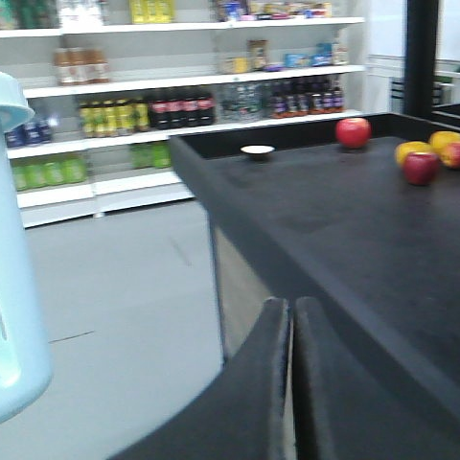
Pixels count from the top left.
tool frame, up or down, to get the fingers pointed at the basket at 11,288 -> Down.
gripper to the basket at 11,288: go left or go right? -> Left.
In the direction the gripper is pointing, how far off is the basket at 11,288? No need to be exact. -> About 0.10 meters.
